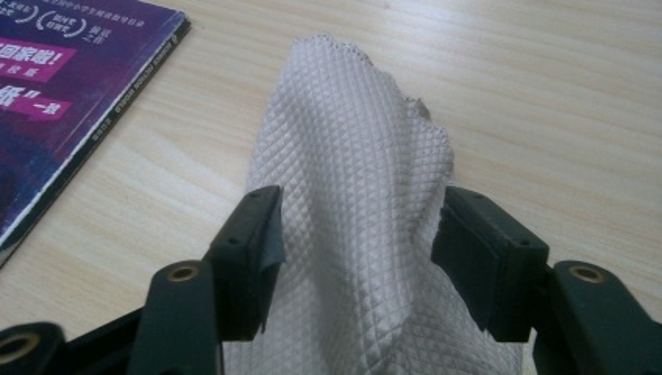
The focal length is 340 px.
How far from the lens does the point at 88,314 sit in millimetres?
122

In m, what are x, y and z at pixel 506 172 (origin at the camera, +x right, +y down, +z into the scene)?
(0.075, -0.006, 0.143)

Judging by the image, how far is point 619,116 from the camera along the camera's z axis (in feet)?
0.507

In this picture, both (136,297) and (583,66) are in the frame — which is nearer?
(136,297)

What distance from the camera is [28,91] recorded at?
6.30 inches

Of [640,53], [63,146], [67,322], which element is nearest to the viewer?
[67,322]

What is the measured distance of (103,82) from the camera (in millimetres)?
162

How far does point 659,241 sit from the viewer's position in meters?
0.129

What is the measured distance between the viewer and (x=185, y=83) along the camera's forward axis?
0.170 meters

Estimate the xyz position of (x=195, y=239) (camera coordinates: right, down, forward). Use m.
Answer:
(-0.053, 0.021, 0.133)

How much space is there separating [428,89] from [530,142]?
51 millimetres

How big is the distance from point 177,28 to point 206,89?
1.63 inches

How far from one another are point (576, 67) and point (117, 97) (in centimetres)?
22.3

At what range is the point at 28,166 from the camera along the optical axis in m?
0.142

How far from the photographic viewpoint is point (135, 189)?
0.472 feet

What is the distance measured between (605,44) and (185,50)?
21.9 centimetres

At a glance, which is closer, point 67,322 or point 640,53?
point 67,322

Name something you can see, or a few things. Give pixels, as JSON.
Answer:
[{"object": "white cloth", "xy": [358, 178]}]
